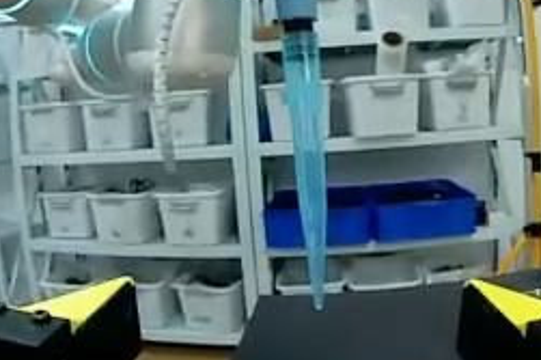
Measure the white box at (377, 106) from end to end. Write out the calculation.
Real size ≈ 26.6 cm
Edges: (348, 106), (417, 106)
Size in the image = 417 − 348 = 69 px
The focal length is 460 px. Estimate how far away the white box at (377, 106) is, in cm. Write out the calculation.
Depth = focal length × real size / size in the image = 460 × 26.6 / 69 = 177.3 cm
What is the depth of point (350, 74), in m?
2.23
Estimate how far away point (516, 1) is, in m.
1.71
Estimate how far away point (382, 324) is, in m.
0.53
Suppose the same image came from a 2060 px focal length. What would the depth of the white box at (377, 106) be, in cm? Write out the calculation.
Depth = focal length × real size / size in the image = 2060 × 26.6 / 69 = 794.1 cm
